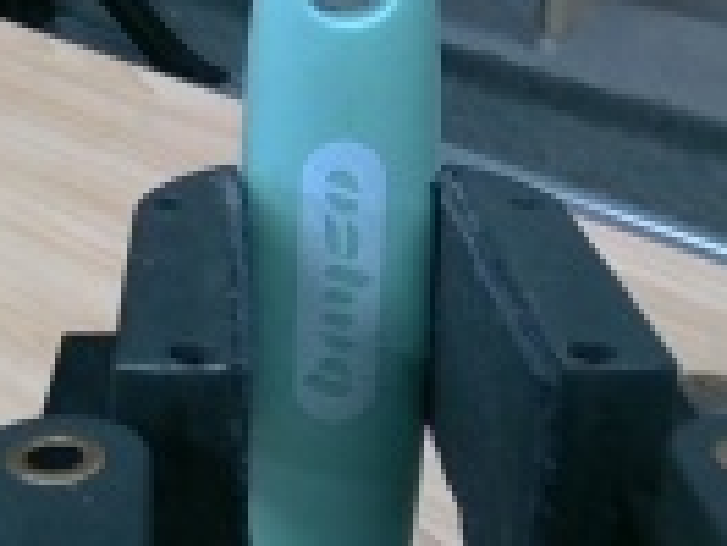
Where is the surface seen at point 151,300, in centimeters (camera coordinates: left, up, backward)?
(1.5, -0.2, -8.2)

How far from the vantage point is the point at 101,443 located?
0.070m

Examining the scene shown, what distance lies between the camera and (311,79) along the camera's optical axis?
0.095 meters

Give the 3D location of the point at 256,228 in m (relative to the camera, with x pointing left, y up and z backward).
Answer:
(0.009, 0.004, -0.103)

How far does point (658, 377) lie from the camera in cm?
7.7

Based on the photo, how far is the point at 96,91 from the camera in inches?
25.71

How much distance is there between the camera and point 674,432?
7.6 cm

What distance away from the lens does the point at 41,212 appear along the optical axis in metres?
0.586

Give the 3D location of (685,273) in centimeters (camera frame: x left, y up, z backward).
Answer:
(-13.8, 0.1, -54.1)

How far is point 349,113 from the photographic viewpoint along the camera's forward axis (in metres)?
0.096

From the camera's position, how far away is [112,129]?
2.062 ft

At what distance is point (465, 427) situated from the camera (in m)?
0.097
